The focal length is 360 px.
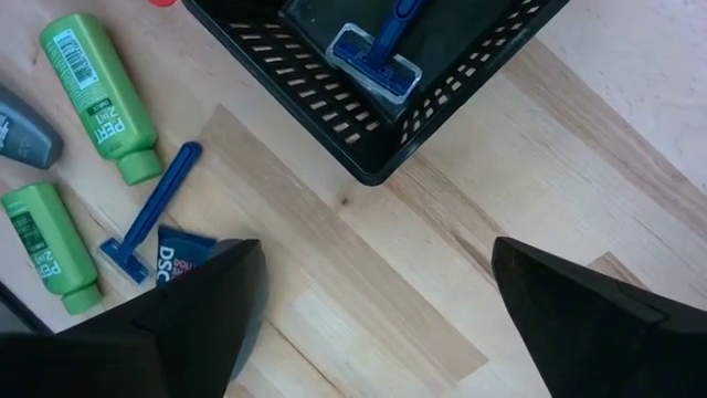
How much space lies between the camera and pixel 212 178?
226 mm

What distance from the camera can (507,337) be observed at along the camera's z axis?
7.90 inches

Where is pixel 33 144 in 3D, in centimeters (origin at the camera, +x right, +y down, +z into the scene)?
(-21.1, -3.5, 23.6)

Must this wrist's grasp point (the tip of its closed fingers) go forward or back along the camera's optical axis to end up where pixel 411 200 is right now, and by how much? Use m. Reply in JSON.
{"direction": "forward", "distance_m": 0.086}

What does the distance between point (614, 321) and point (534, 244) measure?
0.121 meters

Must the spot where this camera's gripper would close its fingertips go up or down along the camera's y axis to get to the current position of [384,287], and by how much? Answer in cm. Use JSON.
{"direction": "down", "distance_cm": 3.5}

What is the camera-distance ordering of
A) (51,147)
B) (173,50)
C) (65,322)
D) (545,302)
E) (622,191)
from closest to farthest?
(545,302) → (622,191) → (173,50) → (51,147) → (65,322)

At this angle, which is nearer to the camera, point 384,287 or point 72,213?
point 384,287

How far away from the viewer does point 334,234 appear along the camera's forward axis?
0.213m

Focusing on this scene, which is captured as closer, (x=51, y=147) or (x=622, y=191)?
(x=622, y=191)

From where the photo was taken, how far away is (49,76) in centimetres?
24.1

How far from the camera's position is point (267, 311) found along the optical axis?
0.243 meters

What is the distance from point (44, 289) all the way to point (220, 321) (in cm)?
32.5

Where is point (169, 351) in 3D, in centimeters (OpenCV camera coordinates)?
(-3.1, 2.6, 6.2)

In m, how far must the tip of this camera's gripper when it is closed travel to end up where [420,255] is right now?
0.098

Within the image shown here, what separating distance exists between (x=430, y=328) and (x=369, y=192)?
0.089m

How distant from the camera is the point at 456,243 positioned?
195mm

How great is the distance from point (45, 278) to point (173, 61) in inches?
7.34

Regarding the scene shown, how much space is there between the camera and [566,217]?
17.6 centimetres

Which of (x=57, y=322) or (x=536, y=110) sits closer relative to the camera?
(x=536, y=110)

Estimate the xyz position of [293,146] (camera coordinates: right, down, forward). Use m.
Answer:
(-0.033, -0.029, 0.206)

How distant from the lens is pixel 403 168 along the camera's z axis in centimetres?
19.2

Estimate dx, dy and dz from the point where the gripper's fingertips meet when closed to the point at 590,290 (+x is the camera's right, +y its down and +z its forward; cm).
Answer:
(4.0, 0.1, -3.4)

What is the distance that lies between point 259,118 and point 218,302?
0.485ft

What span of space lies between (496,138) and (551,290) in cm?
10.4

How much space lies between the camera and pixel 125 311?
64 mm

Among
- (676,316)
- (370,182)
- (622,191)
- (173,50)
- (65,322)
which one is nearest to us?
(676,316)
